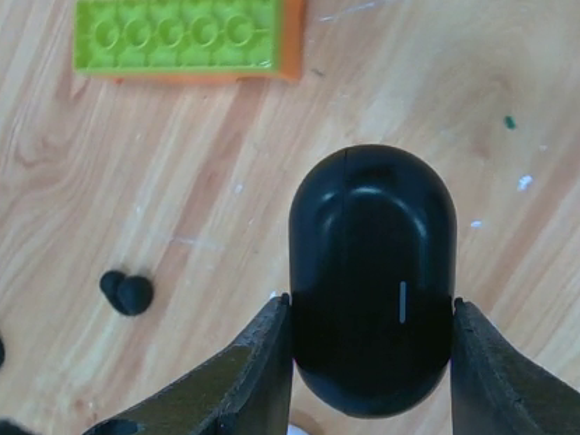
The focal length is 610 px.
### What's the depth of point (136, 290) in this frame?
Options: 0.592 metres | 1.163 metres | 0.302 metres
0.302 metres

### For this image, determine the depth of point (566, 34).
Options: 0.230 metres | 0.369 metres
0.230 metres

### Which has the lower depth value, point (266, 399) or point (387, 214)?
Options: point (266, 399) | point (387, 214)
point (266, 399)

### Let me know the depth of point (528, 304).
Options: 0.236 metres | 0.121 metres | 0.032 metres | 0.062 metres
0.236 metres

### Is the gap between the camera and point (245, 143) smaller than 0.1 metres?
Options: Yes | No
No

